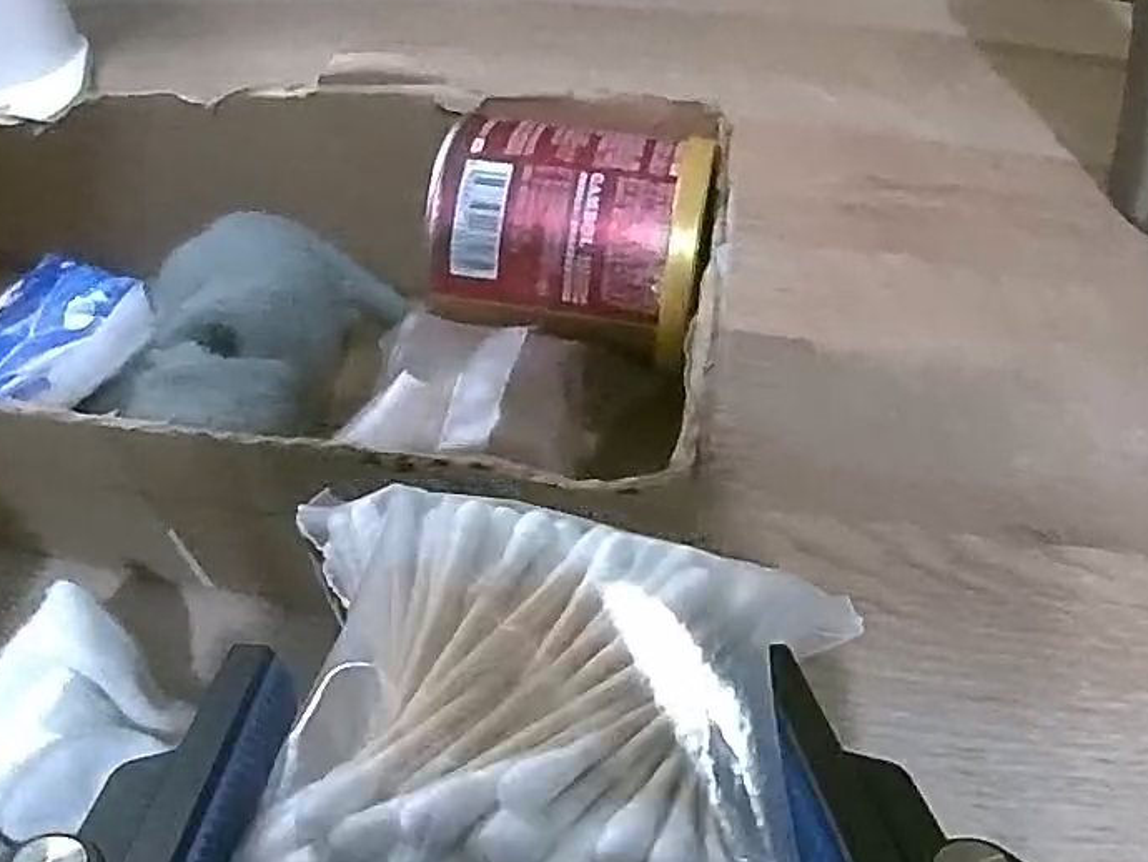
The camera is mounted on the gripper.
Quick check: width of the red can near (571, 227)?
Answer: Probably around 2.4 in.
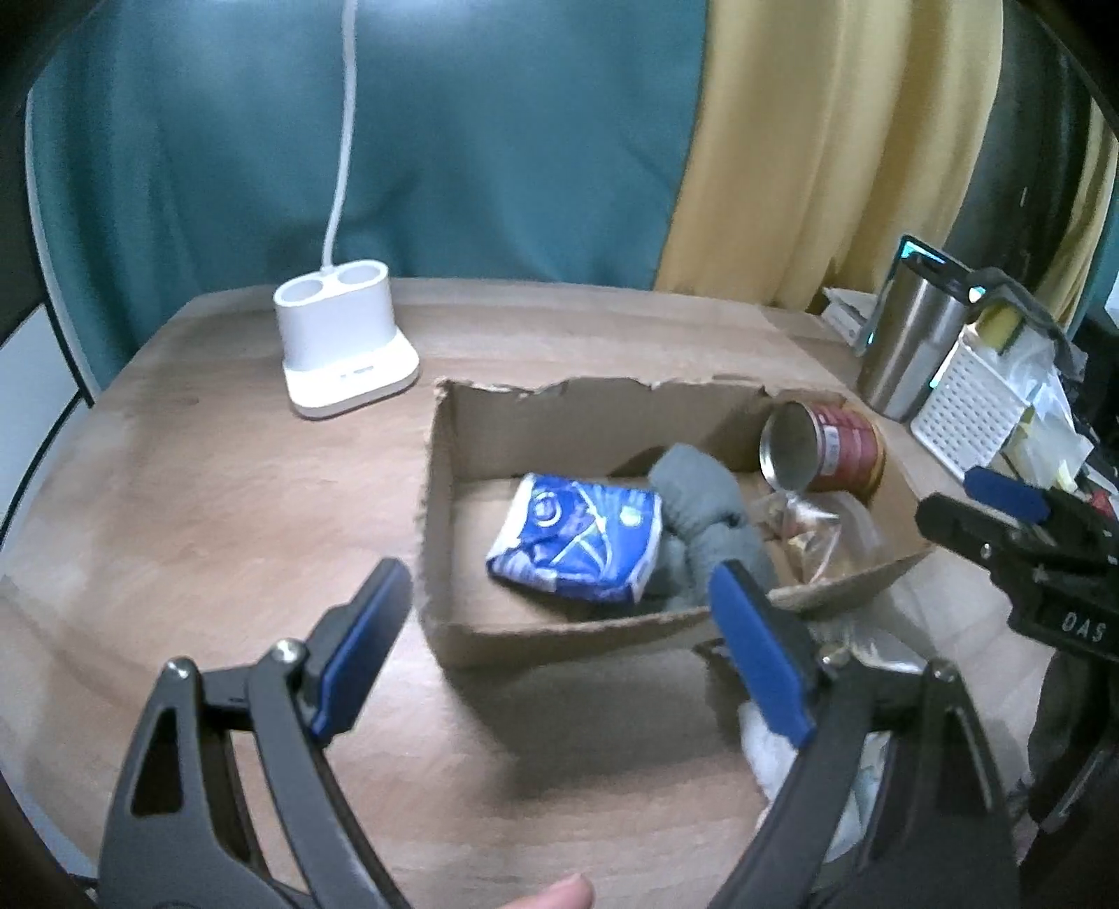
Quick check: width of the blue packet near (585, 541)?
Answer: Probably around 2.8 in.
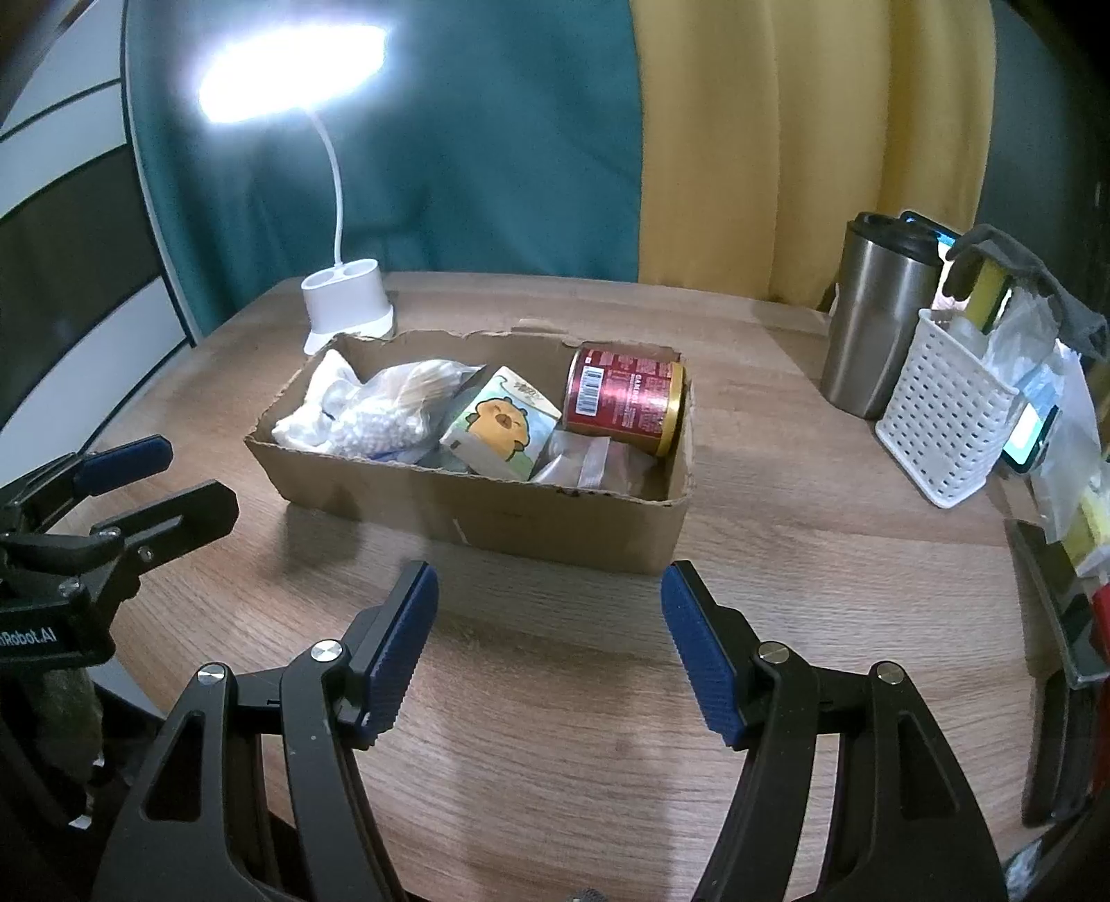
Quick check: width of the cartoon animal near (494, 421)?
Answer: Probably around 1.3 in.
